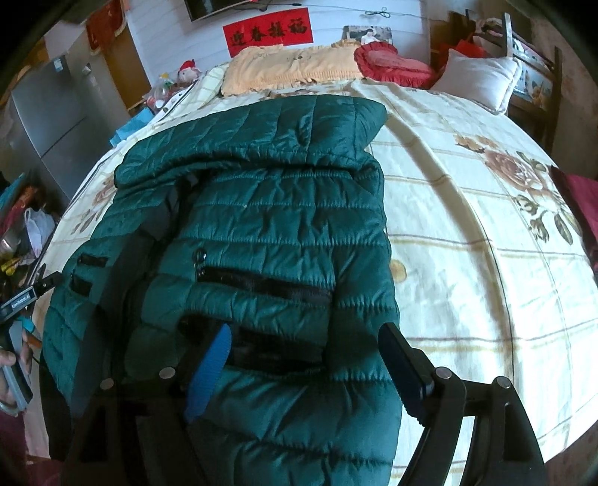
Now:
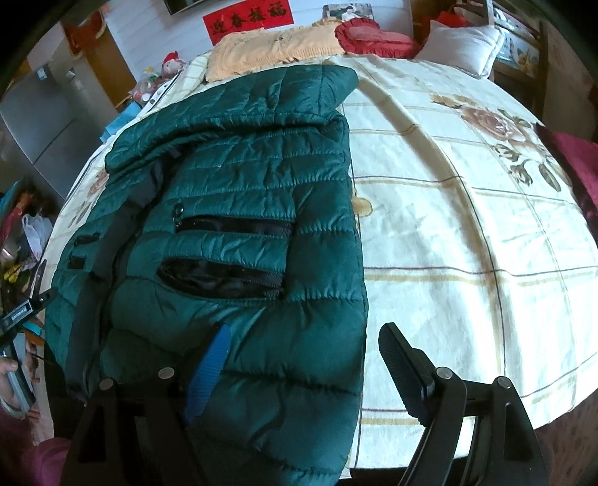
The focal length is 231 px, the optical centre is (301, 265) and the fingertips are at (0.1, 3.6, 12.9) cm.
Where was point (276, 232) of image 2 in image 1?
[315, 300]
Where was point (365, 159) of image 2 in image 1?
[398, 214]
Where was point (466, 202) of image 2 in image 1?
[493, 269]
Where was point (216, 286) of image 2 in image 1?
[249, 354]
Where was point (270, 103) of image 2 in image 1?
[301, 138]
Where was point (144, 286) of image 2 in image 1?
[163, 339]
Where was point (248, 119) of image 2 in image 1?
[278, 154]
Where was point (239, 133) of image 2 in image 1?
[264, 166]
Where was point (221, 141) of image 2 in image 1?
[244, 173]
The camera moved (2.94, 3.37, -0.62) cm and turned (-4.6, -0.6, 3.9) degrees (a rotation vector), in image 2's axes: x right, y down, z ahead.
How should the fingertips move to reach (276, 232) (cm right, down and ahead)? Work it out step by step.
Match in image 1: (315, 300)
Lens distortion: small
Corrected for the turn = (315, 300) rotated by (4.6, 0.6, -3.9) degrees = (319, 280)
Parallax in y = 280 - 232 = 48 px
Pixels from centre = 280 - 265 = 15 px
Depth = (focal length * move down - pixels from centre * move ahead) / parallax = (231 * 3.37 - 15 * (-0.62)) / 48 = (778.47 - (-9.3)) / 48 = 787.77 / 48 = 16.4 cm
Right of the camera = (x - centre x) * depth / focal length = (276 - 301) * 16.4 / 231 = -1.8 cm
Down from the camera = (y - centre y) * depth / focal length = (232 - 265) * 16.4 / 231 = -2.3 cm
Offset = (right, down, depth) - fingertips = (-1.8, -2.3, 16.4) - (0.1, 3.6, 12.9) = (-1.9, -5.9, 3.5) cm
Between the fingers? no
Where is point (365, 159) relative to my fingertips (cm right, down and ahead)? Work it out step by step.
Match in image 1: (398, 214)
Lens distortion: large, but it has little effect on this depth
Corrected for the turn = (398, 214) rotated by (4.6, 0.6, -3.9) degrees = (399, 187)
Parallax in x = 399 - 365 = 34 px
Pixels from centre = 399 - 301 = 98 px
Depth = (focal length * move right - pixels from centre * move ahead) / parallax = (231 * 2.94 - 98 * (-0.62)) / 34 = (679.14 - (-60.76)) / 34 = 739.9 / 34 = 21.8 cm
Right of the camera ≈ 6.8 cm
Down from the camera ≈ -11.1 cm
Offset = (right, down, depth) - fingertips = (6.8, -11.1, 21.8) - (0.1, 3.6, 12.9) = (6.7, -14.7, 8.9) cm
Between the fingers? no
